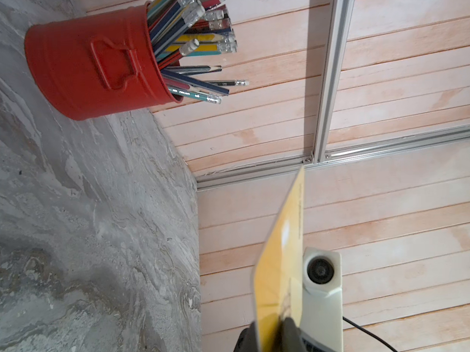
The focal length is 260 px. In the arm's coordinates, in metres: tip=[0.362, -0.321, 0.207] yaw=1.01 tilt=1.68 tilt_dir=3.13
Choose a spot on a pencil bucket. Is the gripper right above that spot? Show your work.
Pencil bucket: pixel (84, 71)
Going straight down, the gripper lands: left of the image
Error right in the image ~ -0.203 m (as if seen from straight overhead; perspective puts the point's pixel right of the landing spot)
Error up in the image ~ 0.135 m
Image right, in the arm's axes = (cos(yaw), sin(yaw)) = (cos(1.01), sin(1.01)) = (0.532, 0.847)
Image up, in the arm's axes = (-sin(yaw), cos(yaw)) = (-0.847, 0.532)
Move = error right * image right + error up * image up = -0.203 * (0.532, 0.847) + 0.135 * (-0.847, 0.532) = (-0.222, -0.100) m
Target = tip + move = (0.362, -0.321) + (-0.222, -0.100) = (0.140, -0.421) m
Length of the move = sqrt((-0.222)**2 + (-0.100)**2) = 0.243 m
Lined up (within 0.02 m)? 0.243 >= 0.02, so no
